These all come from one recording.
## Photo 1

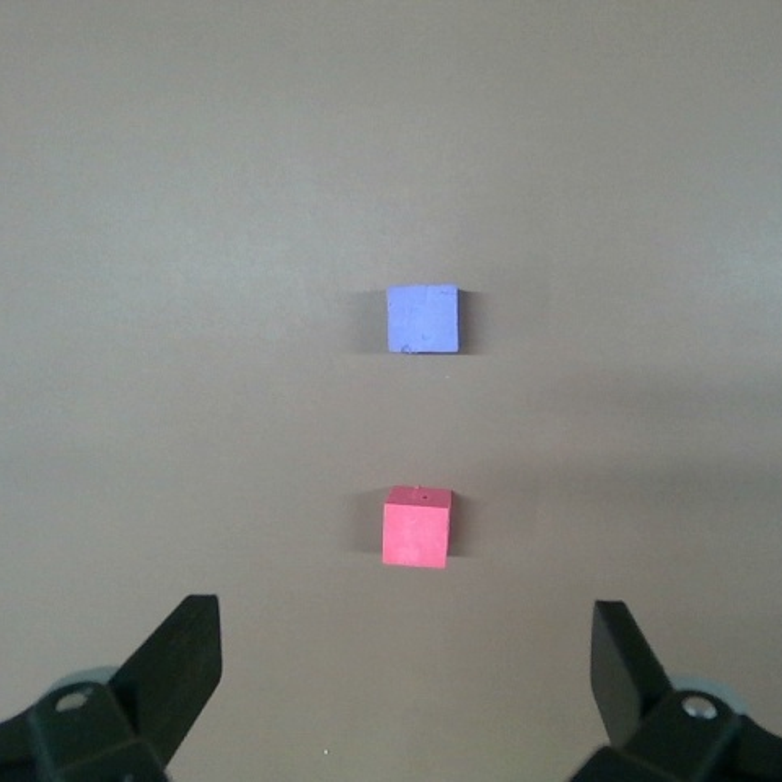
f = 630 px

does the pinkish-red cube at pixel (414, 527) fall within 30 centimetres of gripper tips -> no
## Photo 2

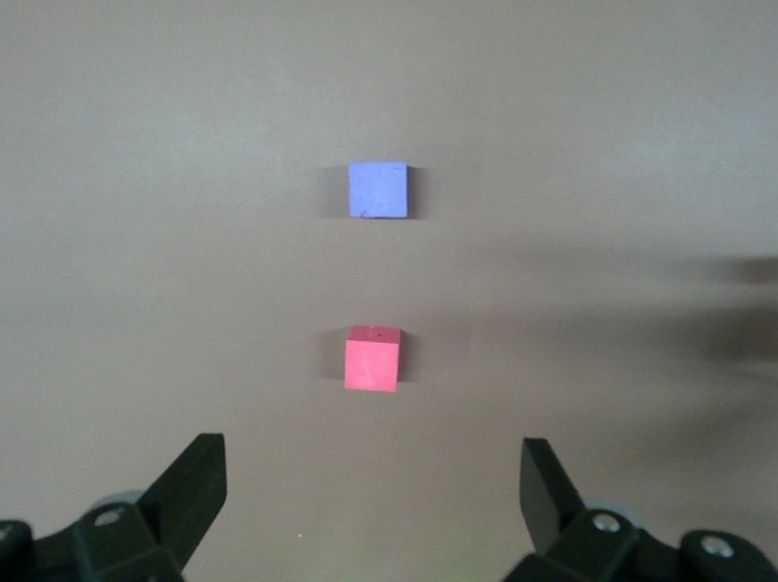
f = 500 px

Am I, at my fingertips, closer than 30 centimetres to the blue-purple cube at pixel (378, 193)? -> no
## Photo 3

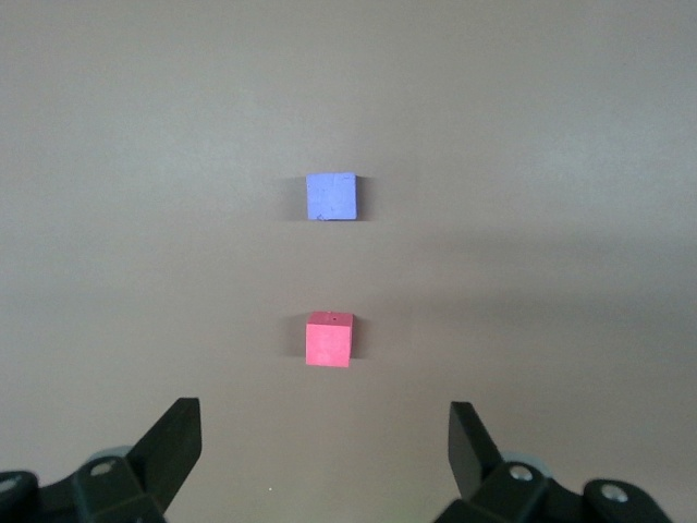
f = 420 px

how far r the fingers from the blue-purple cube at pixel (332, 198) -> ~40.6 centimetres
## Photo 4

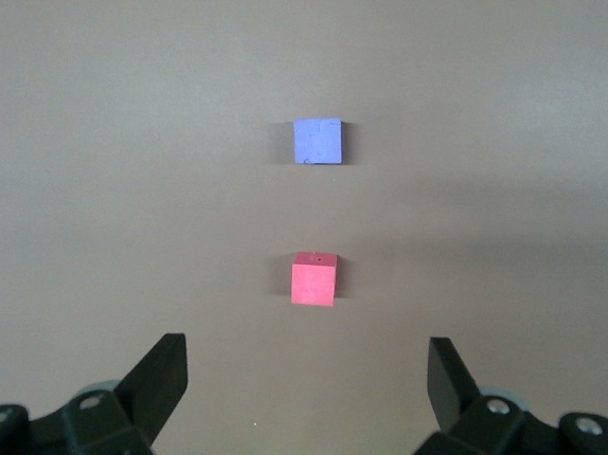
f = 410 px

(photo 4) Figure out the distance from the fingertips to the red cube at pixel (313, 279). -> ~41.6 centimetres
